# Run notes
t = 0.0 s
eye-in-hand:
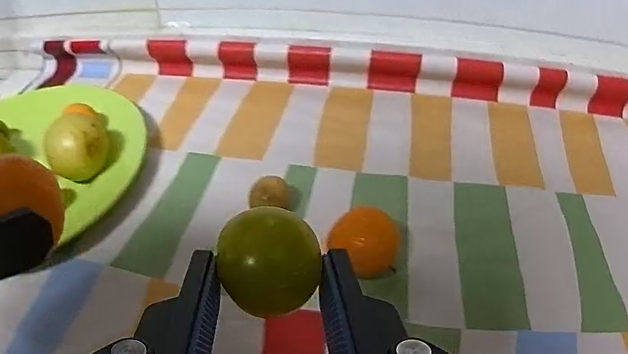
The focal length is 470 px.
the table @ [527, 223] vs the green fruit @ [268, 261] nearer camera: the green fruit
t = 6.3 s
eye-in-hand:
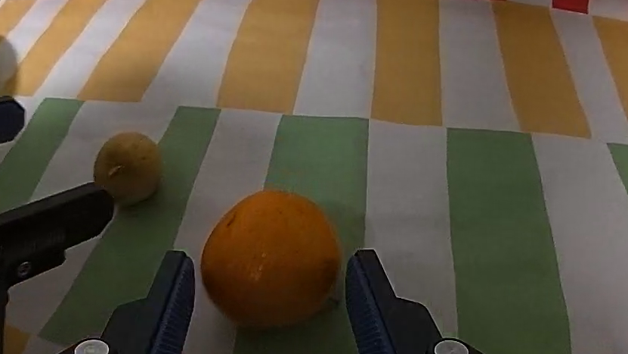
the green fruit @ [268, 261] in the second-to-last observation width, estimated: 2.7 centimeters
